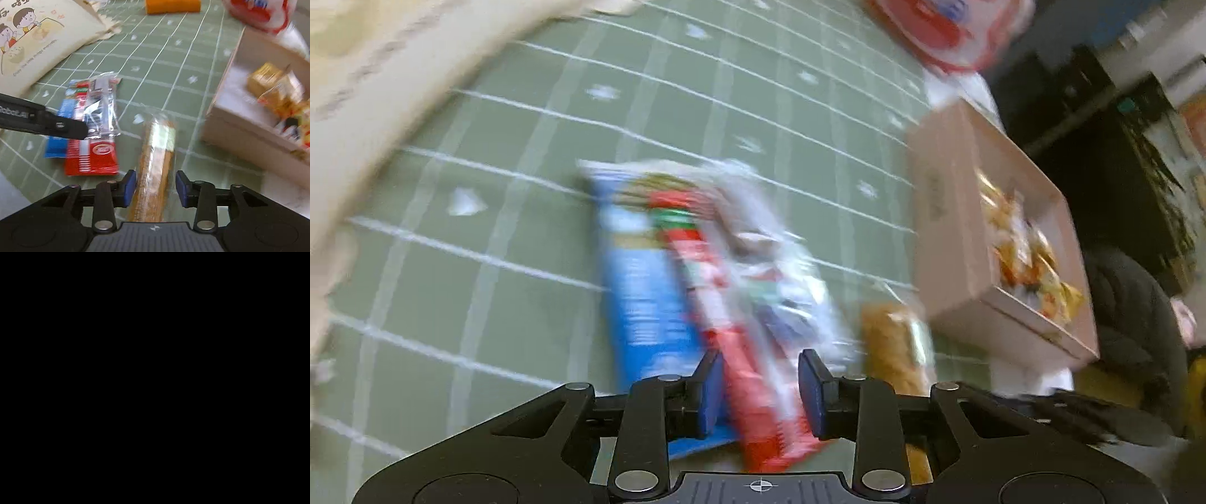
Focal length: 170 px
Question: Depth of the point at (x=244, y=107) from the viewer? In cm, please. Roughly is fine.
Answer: 22 centimetres

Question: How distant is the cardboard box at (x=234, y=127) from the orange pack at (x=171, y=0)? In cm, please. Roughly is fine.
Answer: 40 centimetres

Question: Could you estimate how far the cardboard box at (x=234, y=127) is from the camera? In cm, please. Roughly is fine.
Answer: 15 centimetres

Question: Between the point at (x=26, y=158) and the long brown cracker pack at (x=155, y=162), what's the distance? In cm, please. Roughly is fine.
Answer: 21 centimetres

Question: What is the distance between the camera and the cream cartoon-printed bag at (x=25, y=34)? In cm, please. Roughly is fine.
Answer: 25 centimetres

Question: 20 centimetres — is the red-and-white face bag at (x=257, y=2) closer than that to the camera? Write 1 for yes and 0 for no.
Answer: 0

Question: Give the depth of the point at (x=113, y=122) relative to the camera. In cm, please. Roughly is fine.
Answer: 21 centimetres

